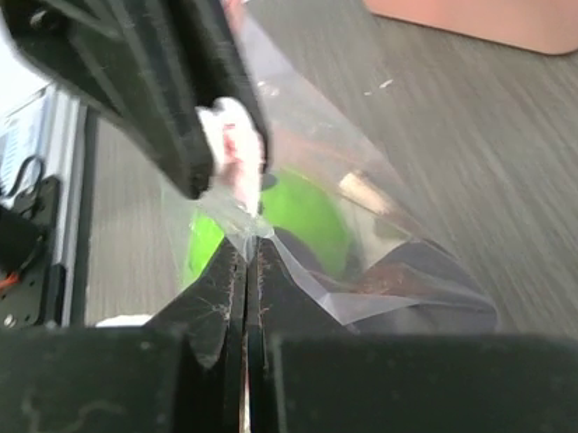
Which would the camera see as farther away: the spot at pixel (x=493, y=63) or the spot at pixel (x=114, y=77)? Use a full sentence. For the spot at pixel (x=493, y=63) versus the spot at pixel (x=114, y=77), the deeper object is the spot at pixel (x=493, y=63).
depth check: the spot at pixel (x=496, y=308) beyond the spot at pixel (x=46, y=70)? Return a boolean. True
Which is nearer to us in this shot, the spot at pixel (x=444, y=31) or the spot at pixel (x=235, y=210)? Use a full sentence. The nearer to the camera, of the spot at pixel (x=444, y=31) and the spot at pixel (x=235, y=210), is the spot at pixel (x=235, y=210).
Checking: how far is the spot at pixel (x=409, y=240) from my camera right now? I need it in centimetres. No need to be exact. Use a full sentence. Looking through the camera, the spot at pixel (x=409, y=240) is about 39 centimetres away.
